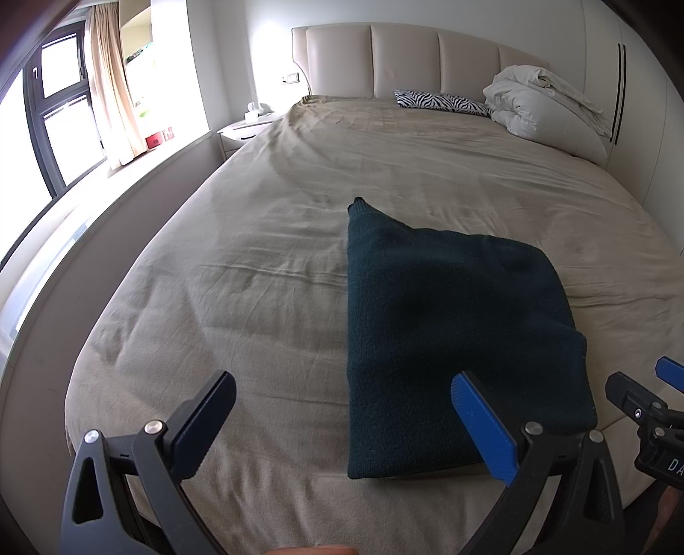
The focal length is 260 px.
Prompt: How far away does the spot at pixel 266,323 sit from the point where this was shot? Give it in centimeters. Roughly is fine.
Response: 25 centimeters

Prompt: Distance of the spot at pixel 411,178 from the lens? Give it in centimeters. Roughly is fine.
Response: 47 centimeters

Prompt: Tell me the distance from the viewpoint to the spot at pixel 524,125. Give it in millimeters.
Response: 772 millimeters

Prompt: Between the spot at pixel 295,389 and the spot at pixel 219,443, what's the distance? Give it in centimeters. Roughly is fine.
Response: 9 centimeters

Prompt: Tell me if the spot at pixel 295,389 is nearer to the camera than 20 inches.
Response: yes

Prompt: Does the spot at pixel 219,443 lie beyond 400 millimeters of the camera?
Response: no

